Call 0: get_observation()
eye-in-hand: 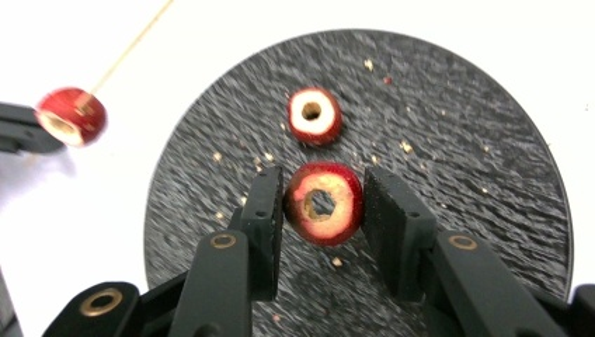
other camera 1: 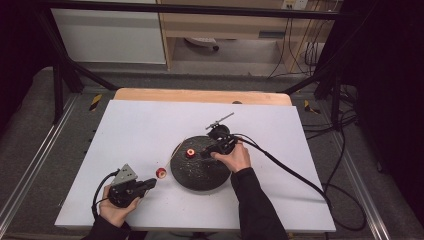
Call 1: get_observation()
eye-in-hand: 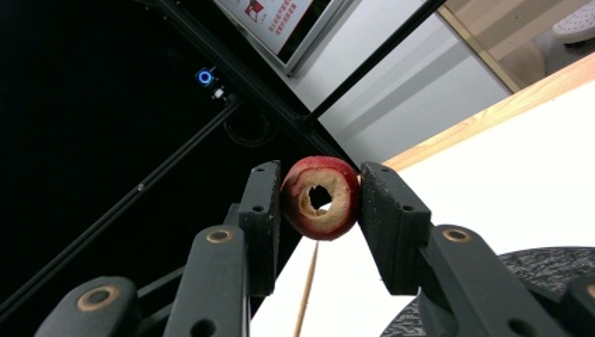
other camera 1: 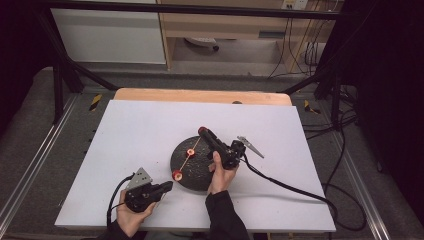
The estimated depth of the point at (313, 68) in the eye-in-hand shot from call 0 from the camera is 7.2 inches.
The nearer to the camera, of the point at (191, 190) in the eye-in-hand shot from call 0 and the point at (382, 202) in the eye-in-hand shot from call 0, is the point at (382, 202) in the eye-in-hand shot from call 0.
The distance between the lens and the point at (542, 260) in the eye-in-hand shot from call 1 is 6.4 inches.
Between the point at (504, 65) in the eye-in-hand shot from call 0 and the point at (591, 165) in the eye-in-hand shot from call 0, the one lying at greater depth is the point at (504, 65) in the eye-in-hand shot from call 0.
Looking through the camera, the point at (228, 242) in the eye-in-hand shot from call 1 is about 2.6 inches away.
